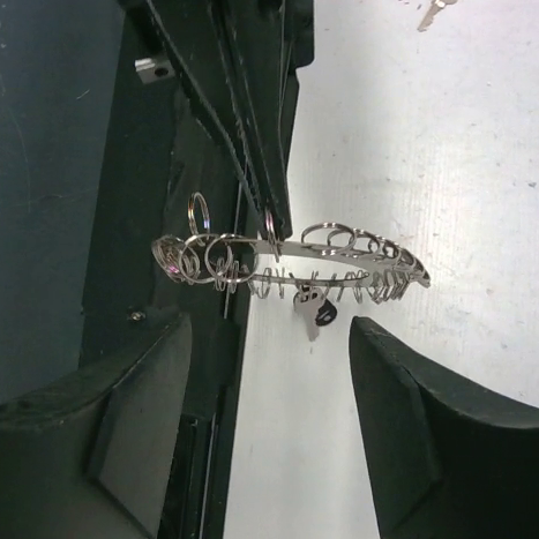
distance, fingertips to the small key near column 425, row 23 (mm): 366
